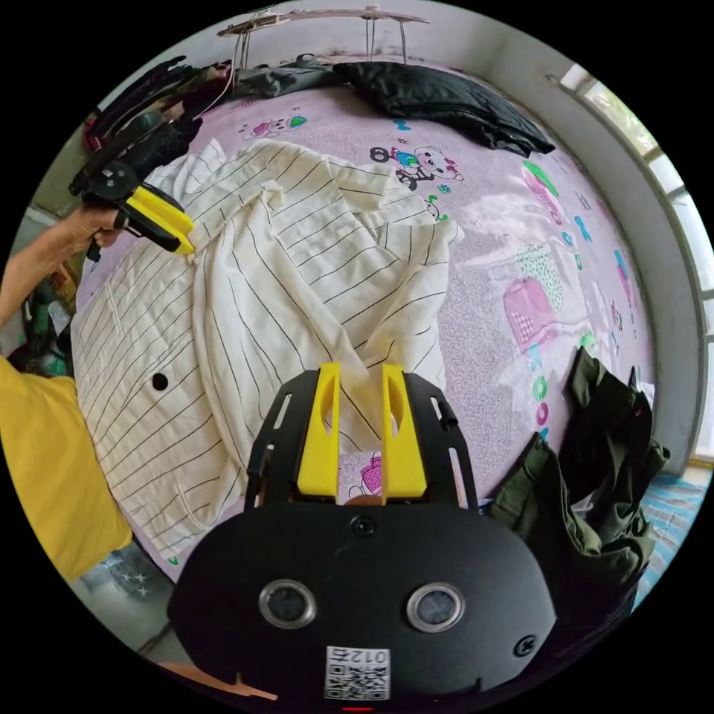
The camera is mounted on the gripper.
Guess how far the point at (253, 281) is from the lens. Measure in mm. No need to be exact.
about 193 mm
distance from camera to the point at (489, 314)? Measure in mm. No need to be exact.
about 222 mm
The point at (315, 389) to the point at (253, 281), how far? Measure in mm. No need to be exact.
about 166 mm
